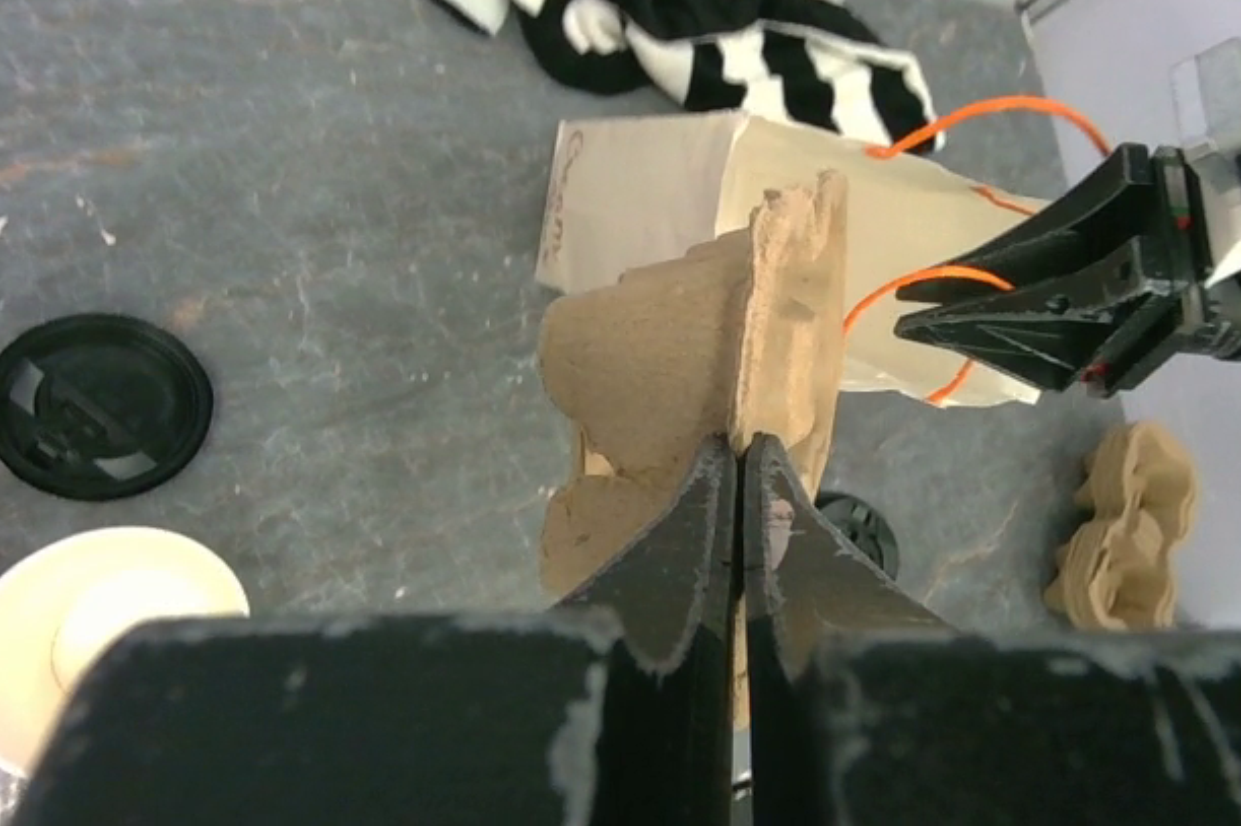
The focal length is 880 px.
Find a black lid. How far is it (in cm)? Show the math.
Position in the image: (96, 402)
Opposite edges: (97, 315), (97, 500)
Size in pixels = 500 − 315 = 185 px
Physical size ≈ 9.3 cm
Distance from the camera = focal length × physical size / size in pixels = 880 × 9.3 / 185 = 44.2 cm
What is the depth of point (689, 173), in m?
0.481
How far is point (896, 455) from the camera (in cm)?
74.5
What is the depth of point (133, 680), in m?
0.033
